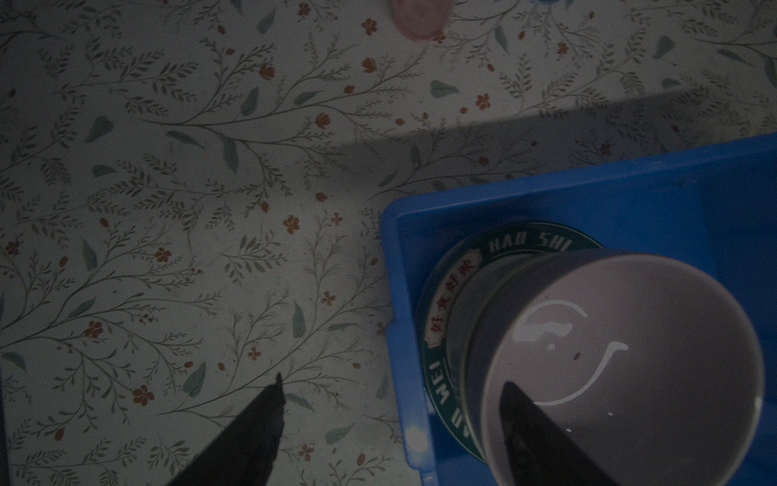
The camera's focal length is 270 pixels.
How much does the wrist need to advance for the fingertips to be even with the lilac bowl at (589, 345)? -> 3.2 in
